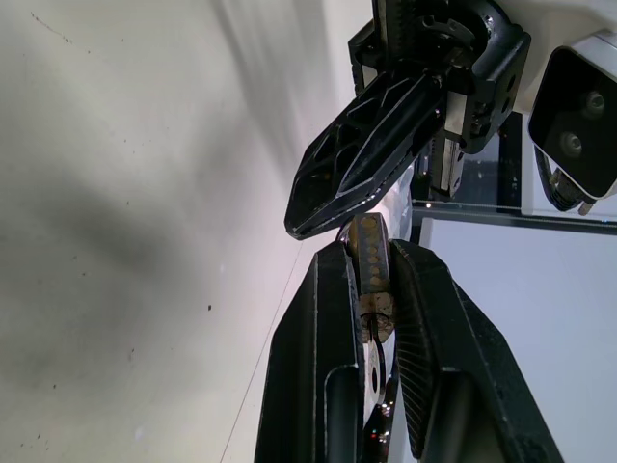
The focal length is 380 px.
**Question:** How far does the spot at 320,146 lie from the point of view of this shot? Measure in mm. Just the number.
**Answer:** 117

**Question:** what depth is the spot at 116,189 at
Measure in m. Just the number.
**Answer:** 0.133

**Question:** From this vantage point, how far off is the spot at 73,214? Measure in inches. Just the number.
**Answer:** 4.7

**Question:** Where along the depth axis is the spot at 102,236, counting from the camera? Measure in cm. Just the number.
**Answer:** 12.9

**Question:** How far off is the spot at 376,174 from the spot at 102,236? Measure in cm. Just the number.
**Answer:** 9.4

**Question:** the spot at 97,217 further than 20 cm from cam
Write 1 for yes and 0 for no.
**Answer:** 0

